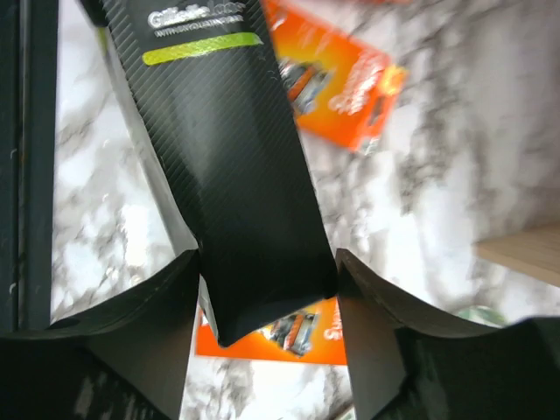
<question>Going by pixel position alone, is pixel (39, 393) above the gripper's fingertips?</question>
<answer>No.</answer>
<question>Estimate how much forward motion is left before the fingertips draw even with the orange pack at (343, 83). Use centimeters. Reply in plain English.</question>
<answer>For the fingertips to be even with the orange pack at (343, 83), the arm must advance 23.9 cm.</answer>
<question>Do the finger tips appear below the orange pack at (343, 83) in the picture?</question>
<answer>Yes.</answer>
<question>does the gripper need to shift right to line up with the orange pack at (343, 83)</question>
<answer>yes</answer>
